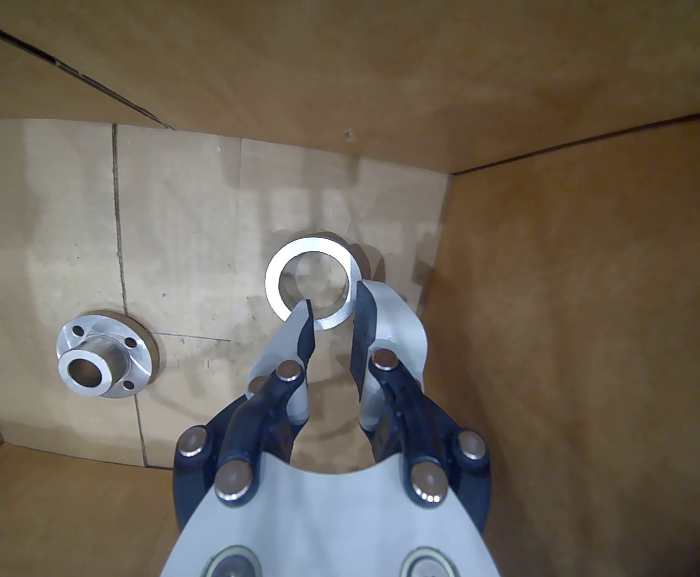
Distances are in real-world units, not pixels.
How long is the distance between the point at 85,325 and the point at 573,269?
0.228 meters

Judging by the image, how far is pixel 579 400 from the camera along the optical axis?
0.233 feet

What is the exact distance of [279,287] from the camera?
14.1 centimetres

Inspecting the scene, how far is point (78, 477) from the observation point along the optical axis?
167 millimetres

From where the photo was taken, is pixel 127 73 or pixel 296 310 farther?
pixel 296 310

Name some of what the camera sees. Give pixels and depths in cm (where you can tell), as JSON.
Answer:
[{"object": "silver flanged hub", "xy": [104, 355], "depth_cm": 14.1}, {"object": "silver metal ring", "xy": [285, 258]}]

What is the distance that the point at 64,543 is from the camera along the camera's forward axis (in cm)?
13.2

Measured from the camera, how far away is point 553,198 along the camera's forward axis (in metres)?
0.081

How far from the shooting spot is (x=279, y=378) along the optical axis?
0.082 meters

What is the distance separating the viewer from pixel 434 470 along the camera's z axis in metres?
0.059

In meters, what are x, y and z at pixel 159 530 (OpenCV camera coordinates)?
(-0.109, 0.140, 0.152)

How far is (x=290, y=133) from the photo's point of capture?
11.1 centimetres

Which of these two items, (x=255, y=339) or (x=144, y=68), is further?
(x=255, y=339)

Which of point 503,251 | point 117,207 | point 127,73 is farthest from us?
point 117,207

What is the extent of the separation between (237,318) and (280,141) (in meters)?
0.099

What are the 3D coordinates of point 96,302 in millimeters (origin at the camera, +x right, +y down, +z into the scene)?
(-143, 5, 149)

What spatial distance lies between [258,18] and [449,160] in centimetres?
9.4

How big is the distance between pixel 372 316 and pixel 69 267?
171 millimetres
